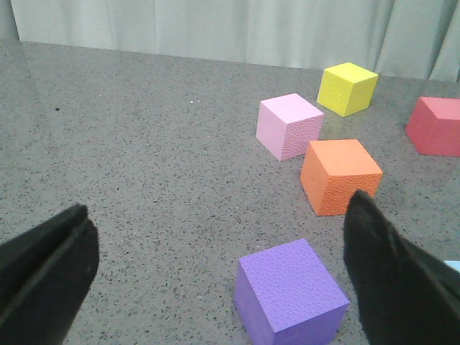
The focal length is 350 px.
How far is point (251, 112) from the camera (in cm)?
56.8
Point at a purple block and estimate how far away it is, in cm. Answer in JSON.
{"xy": [290, 301], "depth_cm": 24.5}
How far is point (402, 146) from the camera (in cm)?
51.2
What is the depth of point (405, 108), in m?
0.61
